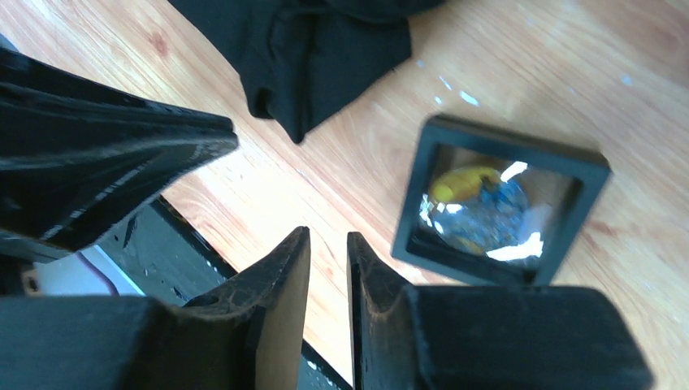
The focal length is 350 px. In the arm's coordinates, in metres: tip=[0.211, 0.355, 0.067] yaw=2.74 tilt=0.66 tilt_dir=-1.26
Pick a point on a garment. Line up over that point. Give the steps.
Garment: pixel (309, 49)
Where the gripper would land: (373, 193)
Offset right in the image ≈ -0.018 m
Offset up in the image ≈ 0.074 m
Image right, in the arm's axes = (cos(yaw), sin(yaw)) = (cos(2.74), sin(2.74)) = (-0.920, 0.391)
Image up, in the arm's axes = (-sin(yaw), cos(yaw)) = (-0.391, -0.920)
Move = offset right × image right + offset up × image up = -0.018 × (-0.920, 0.391) + 0.074 × (-0.391, -0.920) = (-0.012, -0.075) m
New position = tip + move = (0.211, 0.355) + (-0.012, -0.075) = (0.199, 0.280) m
Distance to move = √((-0.012)² + (-0.075)²) = 0.076 m
Lined up to begin with (within 0.02 m)? 0.076 ≥ 0.02, so no
